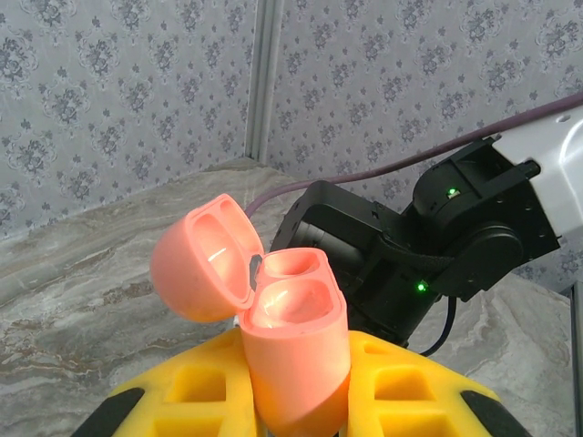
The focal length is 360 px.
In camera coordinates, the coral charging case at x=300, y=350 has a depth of 6 cm.
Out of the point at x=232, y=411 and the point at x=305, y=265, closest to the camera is the point at x=232, y=411.
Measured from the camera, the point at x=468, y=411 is 6 cm away.
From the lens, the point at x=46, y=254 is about 48 cm away.
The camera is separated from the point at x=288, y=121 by 78 cm.
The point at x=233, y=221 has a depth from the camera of 8 cm.
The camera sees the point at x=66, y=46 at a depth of 50 cm.
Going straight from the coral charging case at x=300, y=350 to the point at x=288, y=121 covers 76 cm.
